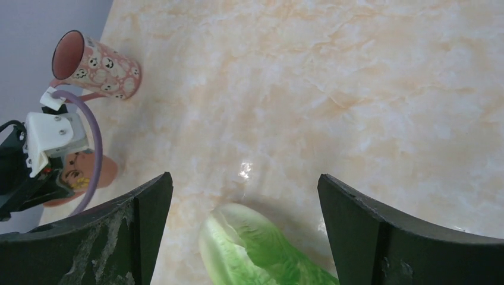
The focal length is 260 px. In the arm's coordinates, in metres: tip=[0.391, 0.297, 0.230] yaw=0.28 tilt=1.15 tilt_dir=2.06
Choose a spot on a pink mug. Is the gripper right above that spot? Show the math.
Pink mug: pixel (90, 66)
Where the gripper would land: (316, 194)
Error right in the picture ≈ -0.330 m
Error up in the picture ≈ 0.204 m
Picture right, in the arm's axes = (cos(yaw), sin(yaw)) = (cos(0.28), sin(0.28)) = (0.961, 0.276)
Picture up, in the arm's axes = (-sin(yaw), cos(yaw)) = (-0.276, 0.961)
Move = error right · picture right + error up · picture up = -0.330 · (0.961, 0.276) + 0.204 · (-0.276, 0.961) = (-0.373, 0.105) m
New position = tip + move = (0.391, 0.297) + (-0.373, 0.105) = (0.018, 0.402) m
Length of the move = √((-0.373)² + 0.105²) = 0.387 m
Lined up (within 0.02 m)? 0.387 ≥ 0.02, so no
